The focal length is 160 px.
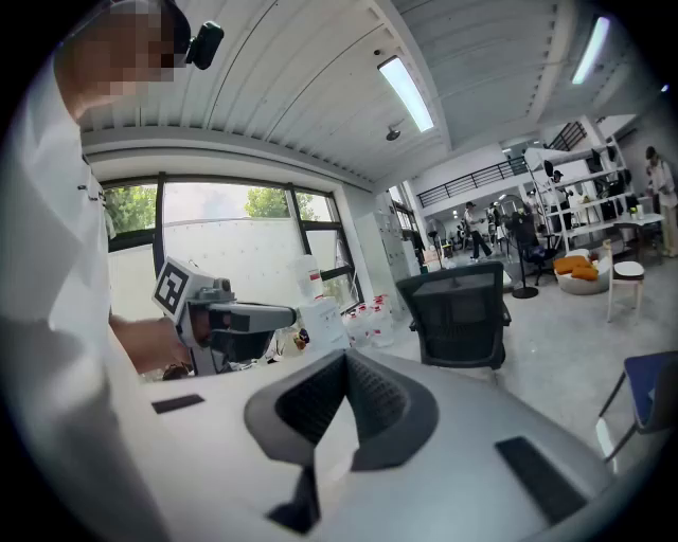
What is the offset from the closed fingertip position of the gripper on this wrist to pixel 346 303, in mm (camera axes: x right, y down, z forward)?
(50, 578, 2739)

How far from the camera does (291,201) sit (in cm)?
219.6

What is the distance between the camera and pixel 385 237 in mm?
2532

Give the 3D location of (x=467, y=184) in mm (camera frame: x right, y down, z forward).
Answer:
(4795, -3276, 4864)

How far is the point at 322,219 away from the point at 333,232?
303mm

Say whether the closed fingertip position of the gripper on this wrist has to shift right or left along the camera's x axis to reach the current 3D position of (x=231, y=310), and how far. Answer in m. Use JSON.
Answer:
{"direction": "left", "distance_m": 0.122}

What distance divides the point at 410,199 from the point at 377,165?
376.3cm

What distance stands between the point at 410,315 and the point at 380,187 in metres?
2.877

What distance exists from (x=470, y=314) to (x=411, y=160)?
339.0 centimetres

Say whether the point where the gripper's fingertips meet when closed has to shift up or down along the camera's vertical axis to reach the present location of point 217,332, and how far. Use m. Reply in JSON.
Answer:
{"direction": "down", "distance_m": 0.025}

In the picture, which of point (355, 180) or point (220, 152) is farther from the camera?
point (355, 180)

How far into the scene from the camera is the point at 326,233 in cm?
273.7

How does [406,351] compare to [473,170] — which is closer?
[406,351]

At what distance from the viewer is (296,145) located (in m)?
1.831

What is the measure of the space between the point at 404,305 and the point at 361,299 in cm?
79.1

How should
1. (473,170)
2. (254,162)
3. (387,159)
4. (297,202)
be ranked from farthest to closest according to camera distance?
(473,170) → (387,159) → (297,202) → (254,162)

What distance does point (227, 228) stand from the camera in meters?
1.545

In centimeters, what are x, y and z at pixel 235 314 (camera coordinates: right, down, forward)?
(-12.3, 5.3, 15.6)

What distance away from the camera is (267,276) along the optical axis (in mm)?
1809

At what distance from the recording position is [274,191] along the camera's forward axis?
2.097 m

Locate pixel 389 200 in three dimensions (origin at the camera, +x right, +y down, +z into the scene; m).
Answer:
(1.294, -1.974, 4.317)

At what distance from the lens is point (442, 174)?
17.603 feet

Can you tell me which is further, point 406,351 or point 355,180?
point 355,180

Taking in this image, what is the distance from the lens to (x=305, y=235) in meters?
2.269

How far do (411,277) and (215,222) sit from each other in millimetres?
1978

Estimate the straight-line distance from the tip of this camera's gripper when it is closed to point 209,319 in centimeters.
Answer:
15.9

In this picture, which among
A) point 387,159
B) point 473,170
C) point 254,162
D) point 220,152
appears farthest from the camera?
point 473,170
